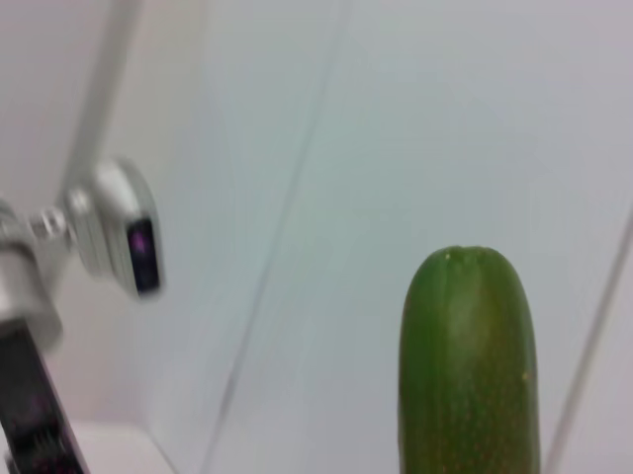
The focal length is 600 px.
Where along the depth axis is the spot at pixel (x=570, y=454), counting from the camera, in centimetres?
That's 39.5cm.
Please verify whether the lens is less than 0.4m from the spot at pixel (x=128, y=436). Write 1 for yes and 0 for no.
0
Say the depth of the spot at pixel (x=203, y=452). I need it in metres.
It's roughly 0.712m from the lens.
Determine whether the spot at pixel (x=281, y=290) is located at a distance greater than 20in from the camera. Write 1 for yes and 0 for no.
1
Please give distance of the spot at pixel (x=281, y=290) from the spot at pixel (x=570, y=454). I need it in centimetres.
They're about 34.5cm apart.
